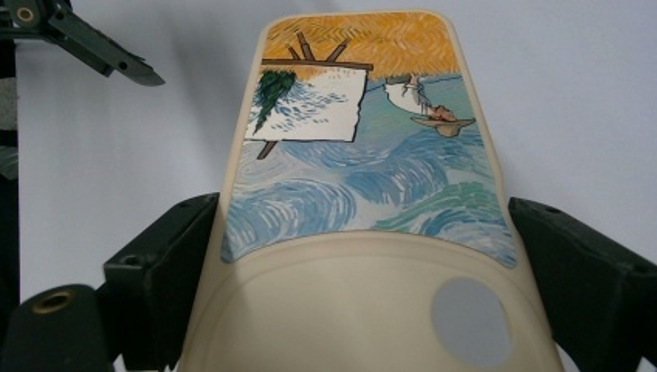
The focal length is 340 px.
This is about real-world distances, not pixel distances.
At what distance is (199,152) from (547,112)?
23.1 centimetres

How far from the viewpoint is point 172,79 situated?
0.26 metres

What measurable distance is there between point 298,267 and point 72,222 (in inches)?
8.78

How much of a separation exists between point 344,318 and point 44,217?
0.25 meters

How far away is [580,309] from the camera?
0.207 feet

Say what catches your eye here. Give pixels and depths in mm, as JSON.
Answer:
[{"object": "case", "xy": [364, 179], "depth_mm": 81}]

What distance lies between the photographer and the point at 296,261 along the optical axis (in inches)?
2.80

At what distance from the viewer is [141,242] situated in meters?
0.06

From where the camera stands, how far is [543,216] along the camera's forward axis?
73 mm

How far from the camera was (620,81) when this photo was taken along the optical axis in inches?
8.51

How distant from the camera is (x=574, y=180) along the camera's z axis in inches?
7.59

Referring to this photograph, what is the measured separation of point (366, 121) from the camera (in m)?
0.09

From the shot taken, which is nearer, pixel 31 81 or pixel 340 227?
pixel 340 227

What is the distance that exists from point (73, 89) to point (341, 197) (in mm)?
299

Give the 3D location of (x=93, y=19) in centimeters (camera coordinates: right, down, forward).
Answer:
(-21.5, -15.4, 30.7)

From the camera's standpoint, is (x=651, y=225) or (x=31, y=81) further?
(x=31, y=81)

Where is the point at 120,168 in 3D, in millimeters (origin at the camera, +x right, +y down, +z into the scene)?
(-146, -13, 235)

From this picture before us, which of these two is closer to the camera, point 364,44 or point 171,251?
point 171,251
